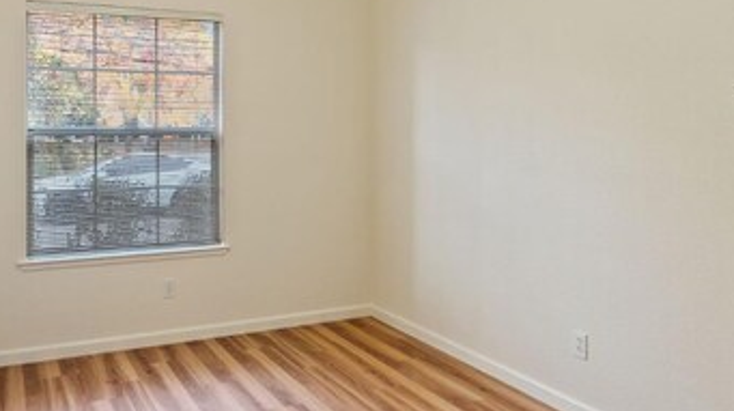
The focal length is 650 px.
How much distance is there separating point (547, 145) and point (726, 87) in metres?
0.85

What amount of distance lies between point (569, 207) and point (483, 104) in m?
0.75

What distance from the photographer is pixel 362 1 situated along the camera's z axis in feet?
14.3

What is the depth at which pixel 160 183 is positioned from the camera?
12.5 ft

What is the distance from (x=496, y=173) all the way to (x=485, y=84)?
0.47 metres

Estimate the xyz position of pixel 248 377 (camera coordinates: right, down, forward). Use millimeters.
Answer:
(-627, 885, 3381)

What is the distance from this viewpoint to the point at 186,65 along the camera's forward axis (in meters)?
3.78

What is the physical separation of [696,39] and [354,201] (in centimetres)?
239

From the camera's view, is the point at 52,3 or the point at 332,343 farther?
the point at 332,343

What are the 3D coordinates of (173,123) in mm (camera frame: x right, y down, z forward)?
(-1183, -496, 3777)

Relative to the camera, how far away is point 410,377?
3.50 m

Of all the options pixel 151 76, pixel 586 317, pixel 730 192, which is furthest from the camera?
pixel 151 76

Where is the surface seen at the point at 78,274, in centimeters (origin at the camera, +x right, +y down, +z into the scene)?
(-166, 40, 355)

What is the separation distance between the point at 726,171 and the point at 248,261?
2613 mm

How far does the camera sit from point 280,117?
412 cm

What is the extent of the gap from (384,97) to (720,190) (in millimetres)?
2227

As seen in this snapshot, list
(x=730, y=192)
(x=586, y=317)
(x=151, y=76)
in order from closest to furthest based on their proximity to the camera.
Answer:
1. (x=730, y=192)
2. (x=586, y=317)
3. (x=151, y=76)

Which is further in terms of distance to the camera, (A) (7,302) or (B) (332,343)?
(B) (332,343)

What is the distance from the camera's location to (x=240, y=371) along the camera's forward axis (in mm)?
3466

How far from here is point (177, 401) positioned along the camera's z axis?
3042 mm

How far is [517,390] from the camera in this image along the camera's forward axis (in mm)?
3410

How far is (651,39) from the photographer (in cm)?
270

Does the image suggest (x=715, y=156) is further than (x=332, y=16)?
No
